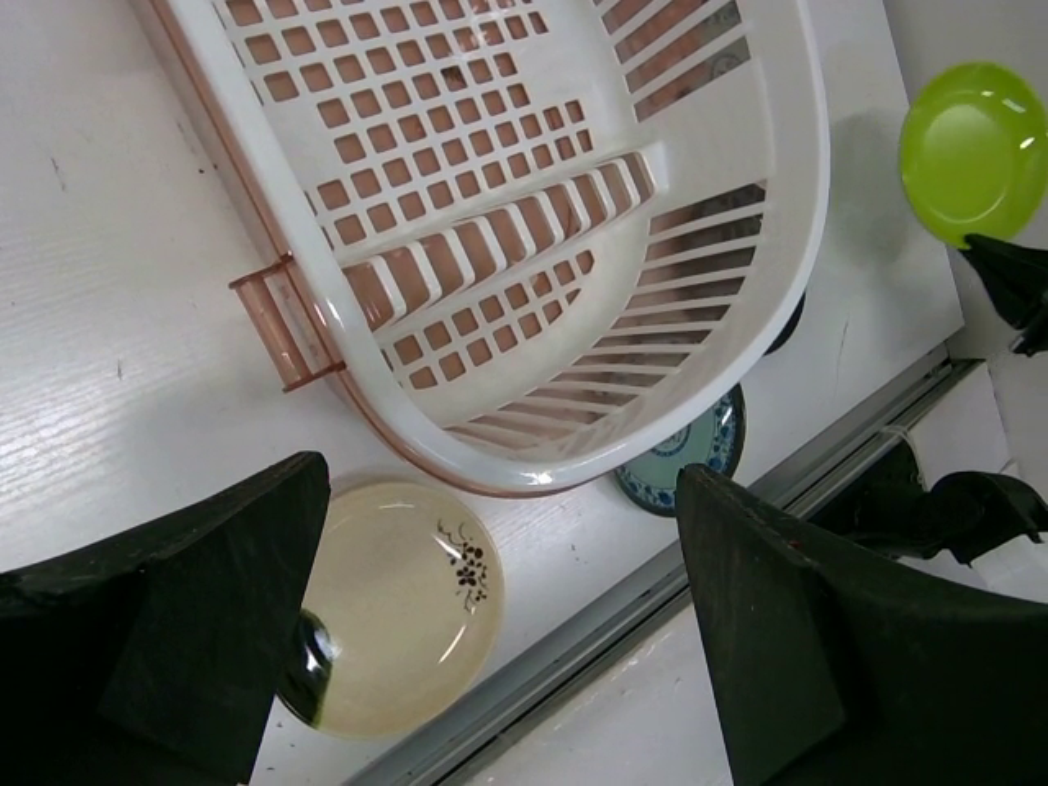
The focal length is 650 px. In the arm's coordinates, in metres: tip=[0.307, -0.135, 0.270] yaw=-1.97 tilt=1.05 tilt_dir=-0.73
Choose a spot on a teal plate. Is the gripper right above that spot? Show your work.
Teal plate: pixel (711, 442)
Spot straight below the gripper: (292, 457)
Offset right in the picture ≈ 0.333 m
Offset up in the picture ≈ 0.014 m
Picture right, in the arm's axes = (cos(yaw), sin(yaw)) = (cos(-1.97), sin(-1.97)) = (-0.389, -0.921)
Picture up, in the arm's axes = (-sin(yaw), cos(yaw)) = (0.921, -0.389)
Move = offset right × picture right + offset up × picture up = 0.333 × (-0.389, -0.921) + 0.014 × (0.921, -0.389) = (-0.117, -0.312) m
New position = tip + move = (0.307, -0.135) + (-0.117, -0.312) = (0.190, -0.447) m
Length of the move = √((-0.117)² + (-0.312)²) = 0.333 m
Lined up (within 0.02 m)? 0.333 ≥ 0.02, so no
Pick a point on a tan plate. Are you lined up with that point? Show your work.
Tan plate: pixel (402, 606)
Spot straight below the gripper: (292, 457)
Offset right in the picture ≈ 0.069 m
Offset up in the picture ≈ -0.092 m
Picture right, in the arm's axes = (cos(yaw), sin(yaw)) = (cos(-1.97), sin(-1.97)) = (-0.389, -0.921)
Picture up, in the arm's axes = (-sin(yaw), cos(yaw)) = (0.921, -0.389)
Move = offset right × picture right + offset up × picture up = 0.069 × (-0.389, -0.921) + (-0.092) × (0.921, -0.389) = (-0.112, -0.028) m
New position = tip + move = (0.307, -0.135) + (-0.112, -0.028) = (0.195, -0.163) m
Length of the move = √((-0.112)² + (-0.028)²) = 0.115 m
Lined up (within 0.02 m)? 0.115 ≥ 0.02, so no
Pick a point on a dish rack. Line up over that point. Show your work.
Dish rack: pixel (533, 216)
Spot straight below the gripper: (292, 457)
Offset right in the picture ≈ 0.130 m
Offset up in the picture ≈ 0.152 m
Picture right, in the arm's axes = (cos(yaw), sin(yaw)) = (cos(-1.97), sin(-1.97)) = (-0.389, -0.921)
Picture up, in the arm's axes = (-sin(yaw), cos(yaw)) = (0.921, -0.389)
Move = offset right × picture right + offset up × picture up = 0.130 × (-0.389, -0.921) + 0.152 × (0.921, -0.389) = (0.089, -0.179) m
New position = tip + move = (0.307, -0.135) + (0.089, -0.179) = (0.396, -0.314) m
Length of the move = √(0.089² + (-0.179)²) = 0.200 m
Lined up to begin with (within 0.02 m)? 0.200 ≥ 0.02, so no
